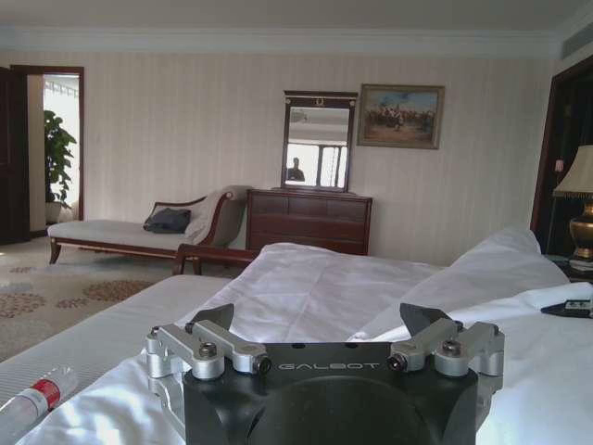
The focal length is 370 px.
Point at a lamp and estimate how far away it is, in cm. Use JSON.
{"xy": [577, 183], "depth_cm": 224.3}
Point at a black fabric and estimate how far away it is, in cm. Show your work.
Location: (168, 220)
Edge pixels: (145, 220), (189, 220)
Apparent size = 189 - 145 = 44 px
Physical size ≈ 43.7 cm
Depth = focal length * physical size / apparent size = 370 * 43.7 / 44 = 367.5 cm
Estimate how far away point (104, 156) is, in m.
4.149
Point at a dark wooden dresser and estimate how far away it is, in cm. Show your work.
Location: (332, 222)
Edge pixels: (247, 218), (369, 224)
Apparent size = sqrt((369 - 247)^2 + (224 - 218)^2) = 122 px
Physical size ≈ 113.1 cm
Depth = focal length * physical size / apparent size = 370 * 113.1 / 122 = 343.0 cm
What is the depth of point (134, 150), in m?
4.086
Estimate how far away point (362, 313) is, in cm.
100.4
